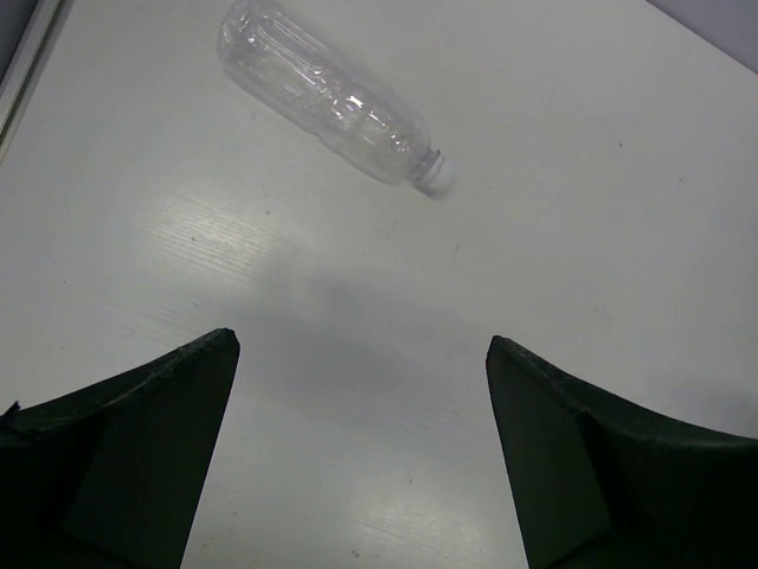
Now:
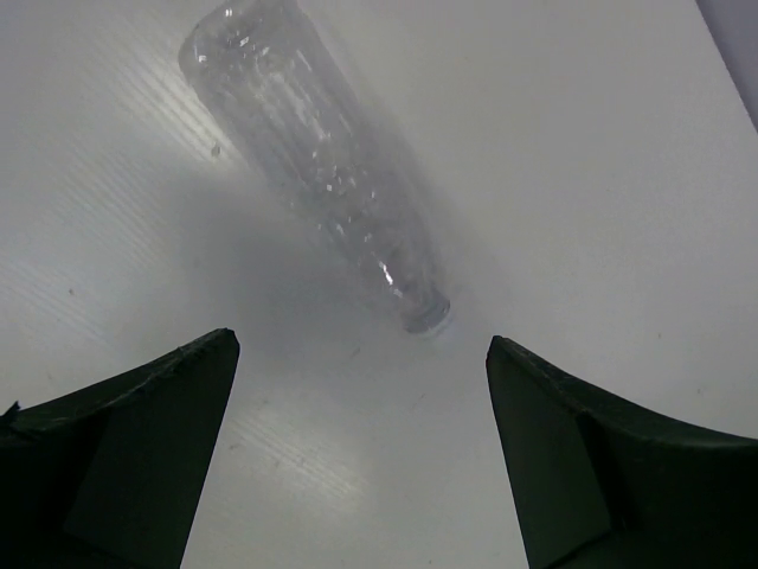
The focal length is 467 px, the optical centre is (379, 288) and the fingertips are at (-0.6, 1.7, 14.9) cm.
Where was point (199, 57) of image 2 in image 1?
[228, 39]
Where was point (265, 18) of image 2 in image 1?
[257, 4]
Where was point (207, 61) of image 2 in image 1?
[232, 39]
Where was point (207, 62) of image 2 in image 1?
[233, 40]
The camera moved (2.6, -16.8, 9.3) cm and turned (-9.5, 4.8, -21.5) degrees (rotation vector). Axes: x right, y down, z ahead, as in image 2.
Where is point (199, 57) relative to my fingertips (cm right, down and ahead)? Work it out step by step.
In image 1: (228, 39)
Lens distortion: small
Corrected for the turn = (228, 39) rotated by (9.5, -4.8, 21.5) degrees = (297, -132)
Shift in y = -132 - 57 = -189 px
Pixels from centre = -132 - 288 = -420 px
Depth = (focal length * move down - pixels from centre * move ahead) / shift = (467 * (-16.8) - (-420) * 9.3) / (-189) = (-7845.6 - (-3906)) / (-189) = -3939.6 / (-189) = 20.8 cm
Right of the camera = (x - centre x) * depth / focal length = (199 - 379) * 20.8 / 467 = -8.0 cm
Down from the camera = (y - centre y) * depth / focal length = (57 - 288) * 20.8 / 467 = -10.3 cm
Offset = (right, down, depth) - fingertips = (-8.0, -10.3, 20.8) - (-0.6, 1.7, 14.9) = (-7.4, -12.0, 5.9) cm
Is that point where the fingertips would close? no
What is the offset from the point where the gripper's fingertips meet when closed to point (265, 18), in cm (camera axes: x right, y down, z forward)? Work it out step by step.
In image 1: (257, 4)
Lens distortion: small
Corrected for the turn = (257, 4) rotated by (9.5, -4.8, 21.5) degrees = (343, -159)
Shift in y = -159 - 18 = -177 px
Pixels from centre = -159 - 288 = -447 px
Depth = (focal length * move down - pixels from centre * move ahead) / shift = (467 * (-16.8) - (-447) * 9.3) / (-177) = (-7845.6 - (-4157.1)) / (-177) = -3688.5 / (-177) = 20.8 cm
Right of the camera: about -5.1 cm
Down from the camera: about -12.2 cm
Offset = (right, down, depth) - fingertips = (-5.1, -12.2, 20.8) - (-0.6, 1.7, 14.9) = (-4.5, -13.9, 5.9) cm
Is that point where the fingertips would close? no
